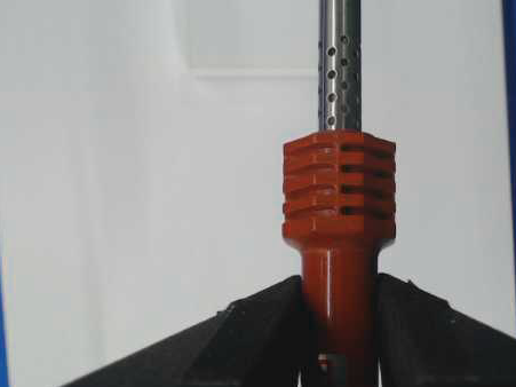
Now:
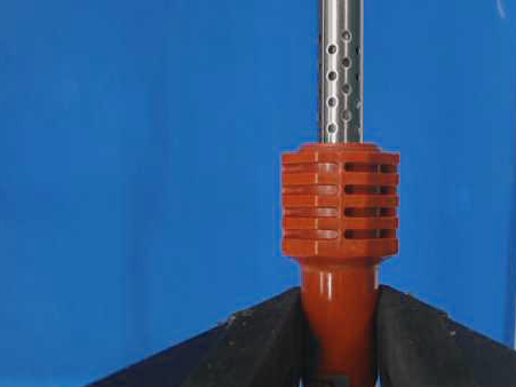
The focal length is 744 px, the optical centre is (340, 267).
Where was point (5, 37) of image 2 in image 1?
out of view
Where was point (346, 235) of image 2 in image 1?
moved
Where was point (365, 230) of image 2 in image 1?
moved
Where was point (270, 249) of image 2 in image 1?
out of view
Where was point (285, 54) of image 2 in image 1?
out of view
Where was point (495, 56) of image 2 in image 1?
out of view
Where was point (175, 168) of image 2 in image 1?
out of view
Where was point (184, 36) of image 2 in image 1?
out of view
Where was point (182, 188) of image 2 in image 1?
out of view
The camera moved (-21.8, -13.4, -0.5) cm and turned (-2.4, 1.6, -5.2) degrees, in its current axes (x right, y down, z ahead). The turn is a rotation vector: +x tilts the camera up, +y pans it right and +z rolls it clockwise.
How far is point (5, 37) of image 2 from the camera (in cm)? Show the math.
Match in image 1: out of view, so can't triangulate
Depth ≈ 27.5 cm
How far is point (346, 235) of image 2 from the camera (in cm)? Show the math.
Match in image 1: it moved, so can't triangulate
Depth ≈ 14.2 cm
